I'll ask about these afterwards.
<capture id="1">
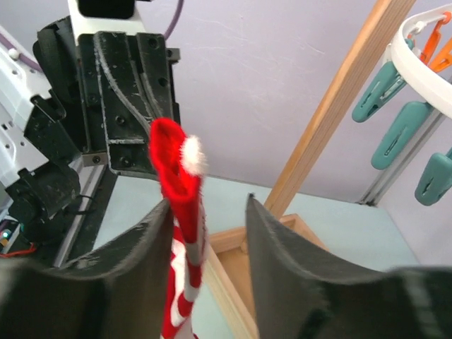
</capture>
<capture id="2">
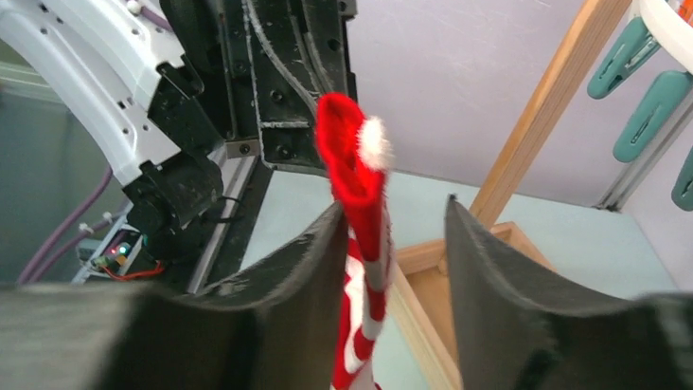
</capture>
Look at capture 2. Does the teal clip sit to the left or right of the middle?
Right

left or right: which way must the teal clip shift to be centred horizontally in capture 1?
Left

